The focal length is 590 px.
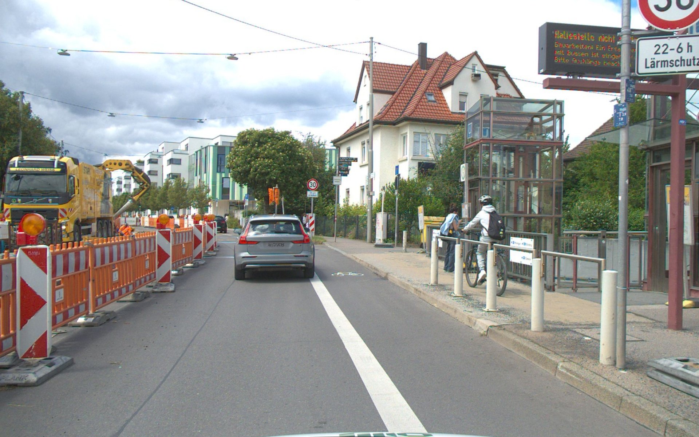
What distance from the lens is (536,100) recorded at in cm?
2009

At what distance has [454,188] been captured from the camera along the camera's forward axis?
2820 cm

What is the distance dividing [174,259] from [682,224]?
10900mm

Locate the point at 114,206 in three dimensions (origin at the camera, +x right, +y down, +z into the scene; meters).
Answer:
(-13.42, -0.46, 32.75)

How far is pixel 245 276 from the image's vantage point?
43.6 ft

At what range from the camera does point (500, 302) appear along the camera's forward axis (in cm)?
905

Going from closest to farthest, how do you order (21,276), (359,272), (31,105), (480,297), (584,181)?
(21,276)
(480,297)
(359,272)
(584,181)
(31,105)

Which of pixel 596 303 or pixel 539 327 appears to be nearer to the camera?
pixel 539 327

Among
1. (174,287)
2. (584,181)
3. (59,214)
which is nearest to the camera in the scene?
(174,287)

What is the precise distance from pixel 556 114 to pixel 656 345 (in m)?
15.0

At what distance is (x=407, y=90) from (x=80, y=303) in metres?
36.5

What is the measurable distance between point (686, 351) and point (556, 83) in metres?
3.12

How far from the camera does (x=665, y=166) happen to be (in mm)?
10490

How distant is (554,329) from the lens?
6.93 metres

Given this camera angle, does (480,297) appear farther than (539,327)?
Yes

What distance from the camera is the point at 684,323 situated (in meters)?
6.97

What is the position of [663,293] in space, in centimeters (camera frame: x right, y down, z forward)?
(525, 127, 1000)

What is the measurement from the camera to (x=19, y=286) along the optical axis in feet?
17.9

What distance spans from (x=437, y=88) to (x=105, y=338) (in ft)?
119

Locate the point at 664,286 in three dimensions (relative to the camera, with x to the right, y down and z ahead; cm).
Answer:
(554, 122, 1051)

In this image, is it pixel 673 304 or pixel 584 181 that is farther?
pixel 584 181

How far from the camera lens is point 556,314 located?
7967mm

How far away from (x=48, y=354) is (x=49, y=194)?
65.7ft
